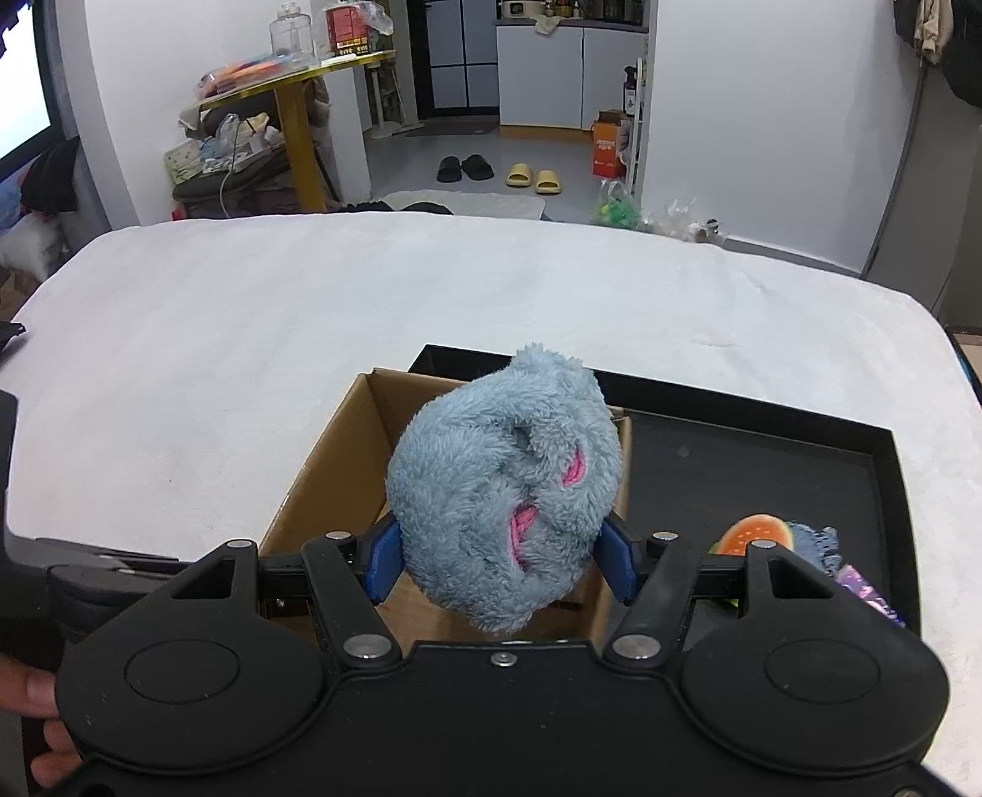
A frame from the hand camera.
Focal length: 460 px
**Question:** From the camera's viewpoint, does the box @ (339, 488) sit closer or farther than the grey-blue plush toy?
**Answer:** Farther

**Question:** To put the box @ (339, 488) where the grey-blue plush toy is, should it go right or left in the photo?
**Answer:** Right

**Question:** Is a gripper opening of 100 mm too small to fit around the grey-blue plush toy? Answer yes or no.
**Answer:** No

